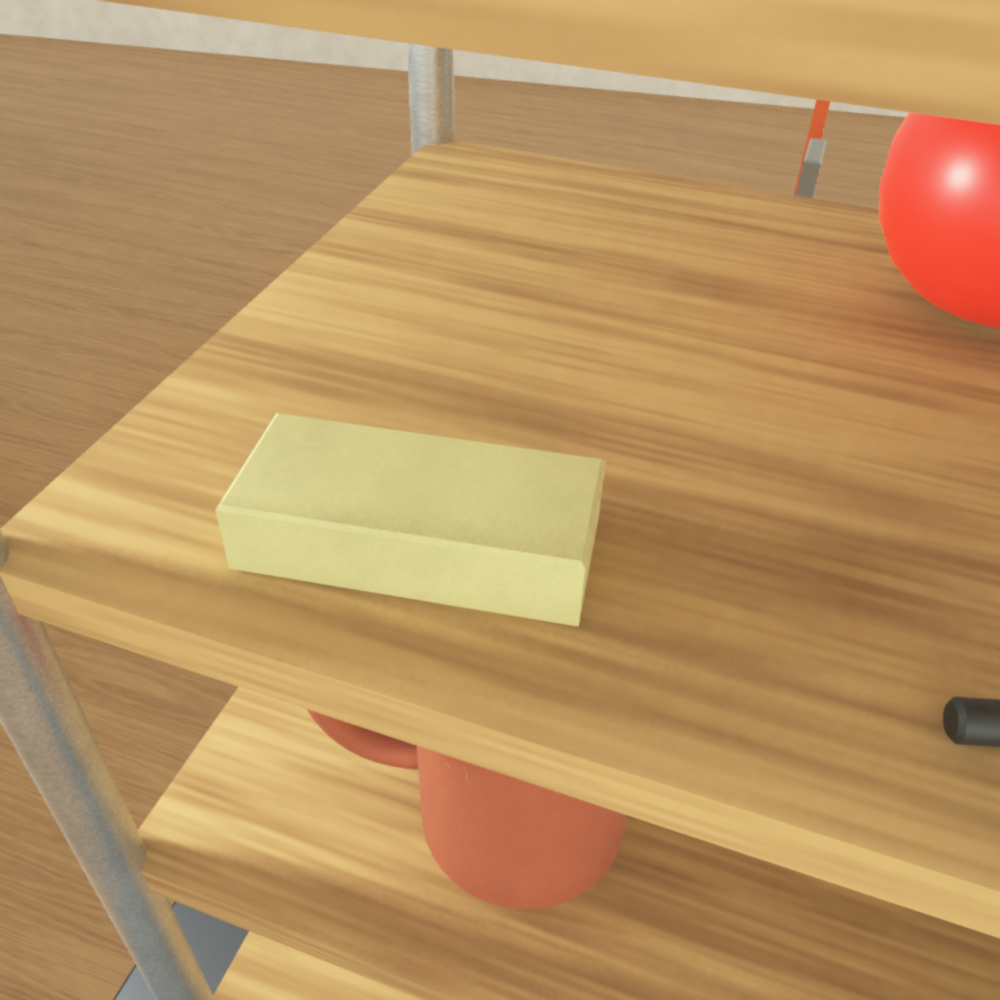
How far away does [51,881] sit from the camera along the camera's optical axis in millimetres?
1283

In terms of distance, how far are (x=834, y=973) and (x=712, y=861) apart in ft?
0.146

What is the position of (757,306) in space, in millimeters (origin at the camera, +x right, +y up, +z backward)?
(79, 59, -293)

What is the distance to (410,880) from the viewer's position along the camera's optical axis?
292 millimetres

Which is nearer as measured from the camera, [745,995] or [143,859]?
[745,995]

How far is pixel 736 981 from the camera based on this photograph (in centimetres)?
27.1

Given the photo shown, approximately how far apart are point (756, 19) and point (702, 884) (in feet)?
0.865

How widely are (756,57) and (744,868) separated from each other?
0.264m

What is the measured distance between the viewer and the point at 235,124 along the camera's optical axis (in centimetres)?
328.9

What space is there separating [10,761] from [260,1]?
1.554 m

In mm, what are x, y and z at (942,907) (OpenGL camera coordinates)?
(76, -70, -164)

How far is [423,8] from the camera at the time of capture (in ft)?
0.321

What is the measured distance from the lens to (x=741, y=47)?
0.090 meters

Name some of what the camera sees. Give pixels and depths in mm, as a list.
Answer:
- block (416, 517): 192 mm

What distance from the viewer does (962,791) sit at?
169 mm

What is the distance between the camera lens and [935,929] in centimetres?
28.4

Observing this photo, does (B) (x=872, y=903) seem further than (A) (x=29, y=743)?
Yes

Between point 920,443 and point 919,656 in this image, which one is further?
point 920,443
